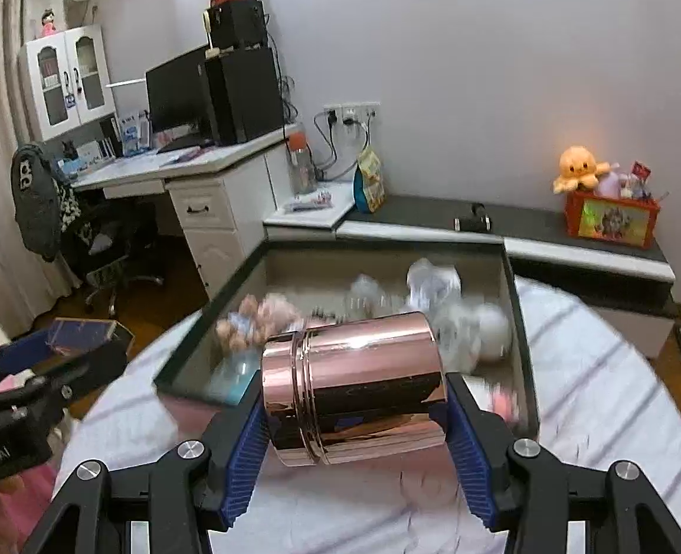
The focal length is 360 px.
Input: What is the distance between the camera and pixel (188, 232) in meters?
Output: ~1.34 m
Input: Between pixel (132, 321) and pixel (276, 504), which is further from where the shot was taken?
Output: Pixel (132, 321)
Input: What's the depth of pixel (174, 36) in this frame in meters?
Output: ~1.49 m
